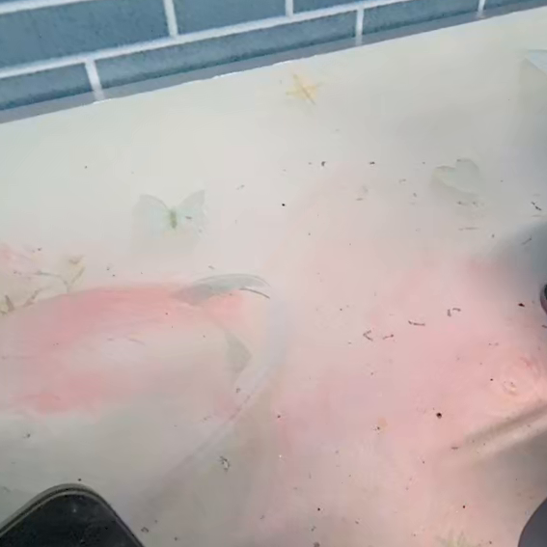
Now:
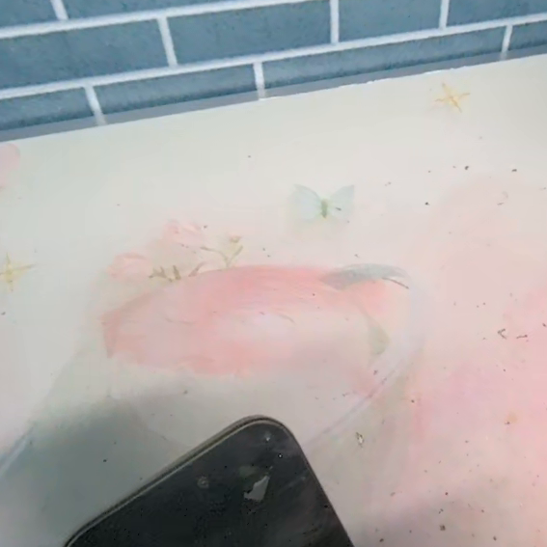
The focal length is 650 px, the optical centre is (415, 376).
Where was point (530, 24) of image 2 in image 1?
[381, 7]
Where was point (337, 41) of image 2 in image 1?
[176, 33]
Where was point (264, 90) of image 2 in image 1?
[101, 90]
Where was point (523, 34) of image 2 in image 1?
[375, 17]
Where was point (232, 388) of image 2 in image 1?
[82, 425]
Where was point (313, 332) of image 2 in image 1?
[167, 354]
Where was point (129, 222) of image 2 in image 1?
out of view
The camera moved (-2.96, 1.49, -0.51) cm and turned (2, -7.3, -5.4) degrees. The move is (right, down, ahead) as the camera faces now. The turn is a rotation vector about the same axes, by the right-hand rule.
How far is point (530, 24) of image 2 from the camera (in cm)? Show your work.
In image 1: (381, 7)
Lens distortion: small, but non-square pixels can throw off triangulation
Depth ≈ 56.1 cm
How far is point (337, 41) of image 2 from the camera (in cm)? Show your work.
In image 1: (176, 33)
Lens distortion: small, but non-square pixels can throw off triangulation
Depth ≈ 51.6 cm
